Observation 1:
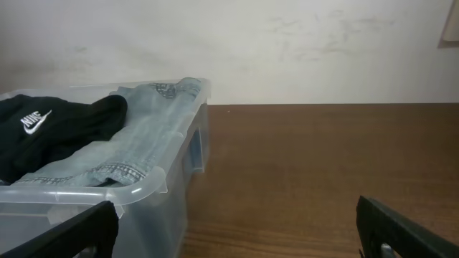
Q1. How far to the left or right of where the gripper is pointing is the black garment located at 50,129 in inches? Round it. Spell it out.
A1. left: nine inches

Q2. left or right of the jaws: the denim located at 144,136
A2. left

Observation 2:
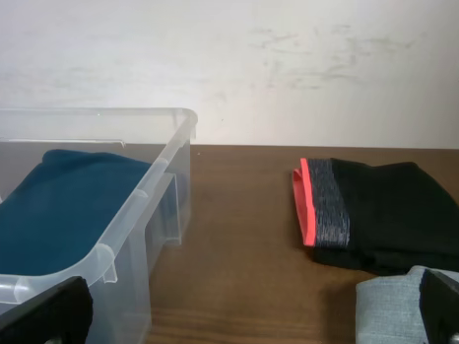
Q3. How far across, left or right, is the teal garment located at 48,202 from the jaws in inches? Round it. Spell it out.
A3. left: eight inches

